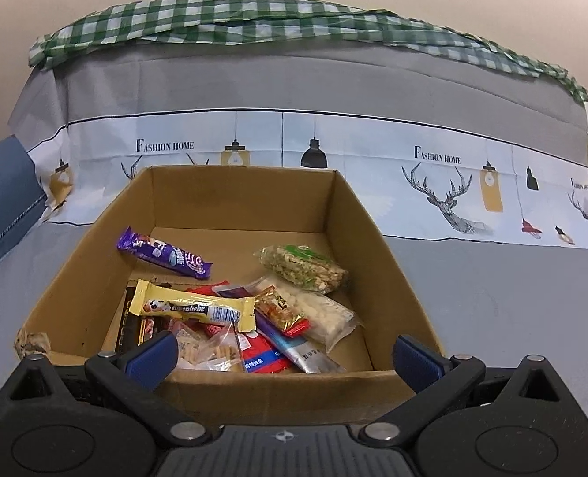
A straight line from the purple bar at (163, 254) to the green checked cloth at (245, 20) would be 53.6 cm long.
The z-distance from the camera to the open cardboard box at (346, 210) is 40.8 cm.
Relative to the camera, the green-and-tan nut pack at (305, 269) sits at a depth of 34.3 cm.
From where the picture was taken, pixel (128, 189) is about 37.0 cm away.
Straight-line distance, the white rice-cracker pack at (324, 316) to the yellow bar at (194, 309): 12.3 cm.
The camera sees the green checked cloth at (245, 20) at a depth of 58.7 cm.
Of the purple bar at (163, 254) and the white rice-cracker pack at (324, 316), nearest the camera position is the white rice-cracker pack.
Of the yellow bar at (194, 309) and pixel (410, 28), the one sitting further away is pixel (410, 28).
